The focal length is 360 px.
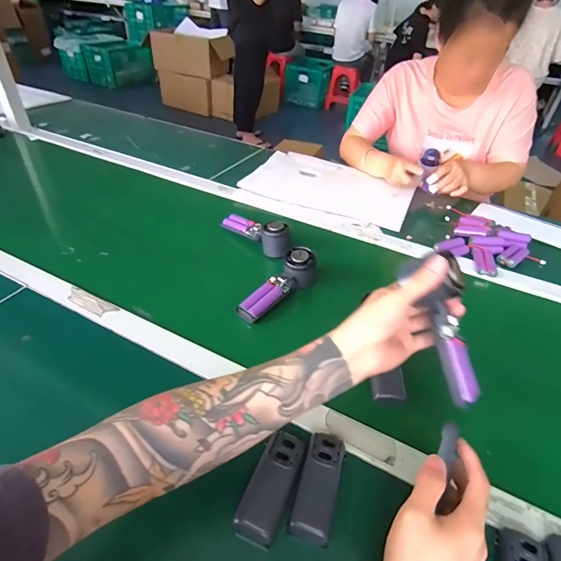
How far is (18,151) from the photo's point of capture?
110.2cm

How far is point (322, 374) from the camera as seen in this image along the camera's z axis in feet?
1.138

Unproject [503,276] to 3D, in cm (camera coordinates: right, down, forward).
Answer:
(42.2, -0.7, 68.3)

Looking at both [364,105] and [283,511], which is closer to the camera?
[283,511]

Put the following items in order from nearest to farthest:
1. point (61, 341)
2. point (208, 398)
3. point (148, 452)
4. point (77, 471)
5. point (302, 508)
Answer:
point (77, 471)
point (148, 452)
point (208, 398)
point (302, 508)
point (61, 341)

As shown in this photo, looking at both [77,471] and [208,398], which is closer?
[77,471]

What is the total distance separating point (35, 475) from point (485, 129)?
3.676 ft

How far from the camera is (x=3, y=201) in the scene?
3.791ft

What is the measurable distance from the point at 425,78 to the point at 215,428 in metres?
1.039

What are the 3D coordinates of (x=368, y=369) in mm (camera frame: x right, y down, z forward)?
(88, 89, 361)

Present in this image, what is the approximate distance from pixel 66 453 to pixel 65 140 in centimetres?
104.3

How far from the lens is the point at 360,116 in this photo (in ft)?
3.472

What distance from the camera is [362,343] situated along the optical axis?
356mm

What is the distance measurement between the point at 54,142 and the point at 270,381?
1.068 meters

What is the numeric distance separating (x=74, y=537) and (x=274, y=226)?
53.0 centimetres

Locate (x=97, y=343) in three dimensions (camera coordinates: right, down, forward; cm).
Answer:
(-36.1, 12.5, 72.0)

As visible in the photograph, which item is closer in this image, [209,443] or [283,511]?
[209,443]

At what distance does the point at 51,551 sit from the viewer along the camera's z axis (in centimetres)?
24.5

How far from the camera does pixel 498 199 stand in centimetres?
149.9

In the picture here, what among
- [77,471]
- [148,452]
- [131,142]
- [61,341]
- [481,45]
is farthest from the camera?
[131,142]

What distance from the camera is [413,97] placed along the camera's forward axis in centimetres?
99.2

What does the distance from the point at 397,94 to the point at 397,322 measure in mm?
881

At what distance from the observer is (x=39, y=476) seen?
0.811 feet
